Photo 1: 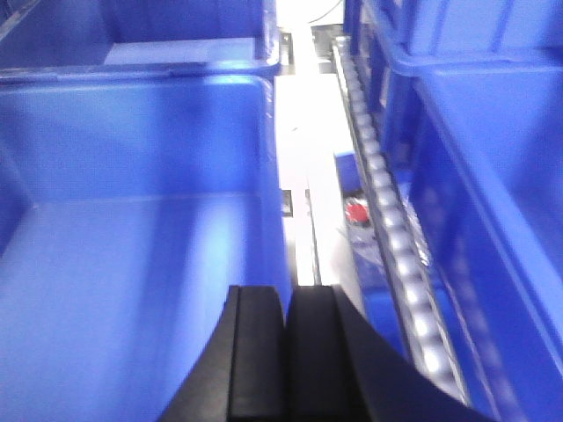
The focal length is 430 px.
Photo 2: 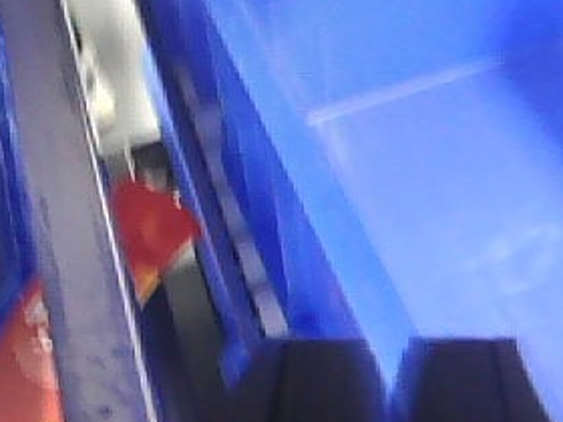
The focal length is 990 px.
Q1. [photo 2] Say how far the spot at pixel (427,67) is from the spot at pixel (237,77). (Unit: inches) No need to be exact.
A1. 8 in

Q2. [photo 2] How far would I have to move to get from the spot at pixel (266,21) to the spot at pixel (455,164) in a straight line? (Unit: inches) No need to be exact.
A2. 5 in

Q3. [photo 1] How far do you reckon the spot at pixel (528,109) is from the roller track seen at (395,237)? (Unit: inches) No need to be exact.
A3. 8 in

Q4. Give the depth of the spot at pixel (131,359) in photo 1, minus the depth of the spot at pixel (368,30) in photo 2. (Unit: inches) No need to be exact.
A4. -6 in

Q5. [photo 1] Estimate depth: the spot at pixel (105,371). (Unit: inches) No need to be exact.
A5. 15 in

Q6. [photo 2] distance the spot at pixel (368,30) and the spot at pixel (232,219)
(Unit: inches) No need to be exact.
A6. 5 in

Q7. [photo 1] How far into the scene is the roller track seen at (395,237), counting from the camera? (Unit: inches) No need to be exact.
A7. 20 in

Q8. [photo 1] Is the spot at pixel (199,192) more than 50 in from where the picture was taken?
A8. no

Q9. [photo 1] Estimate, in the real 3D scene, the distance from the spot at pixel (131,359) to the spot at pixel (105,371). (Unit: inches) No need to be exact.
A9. 1 in

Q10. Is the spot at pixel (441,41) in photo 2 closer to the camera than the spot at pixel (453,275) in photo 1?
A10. no

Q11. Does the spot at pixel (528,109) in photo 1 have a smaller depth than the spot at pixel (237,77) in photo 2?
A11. no

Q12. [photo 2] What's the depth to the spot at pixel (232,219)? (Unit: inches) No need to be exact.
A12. 21 in

